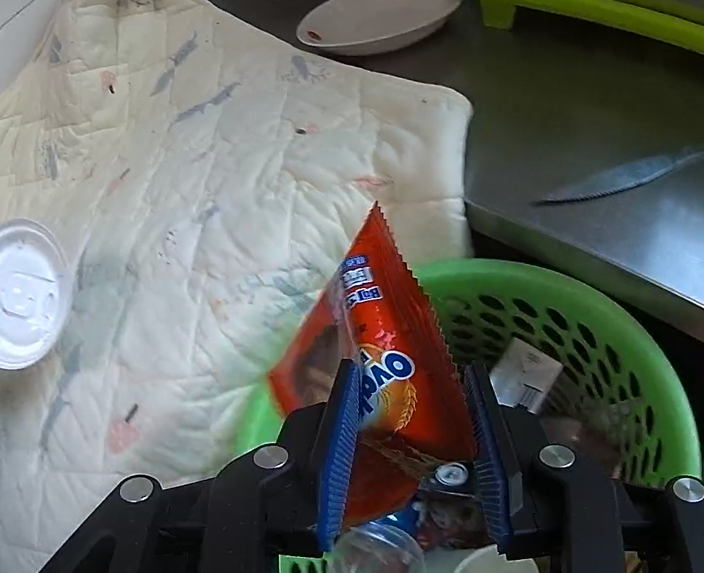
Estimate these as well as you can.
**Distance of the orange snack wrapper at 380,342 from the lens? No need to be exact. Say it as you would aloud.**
Twelve centimetres

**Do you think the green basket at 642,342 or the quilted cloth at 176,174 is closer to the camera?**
The green basket

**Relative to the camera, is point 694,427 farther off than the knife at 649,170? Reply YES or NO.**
NO

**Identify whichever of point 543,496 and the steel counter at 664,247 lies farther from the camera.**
The steel counter at 664,247

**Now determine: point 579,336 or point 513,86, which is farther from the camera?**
Point 513,86

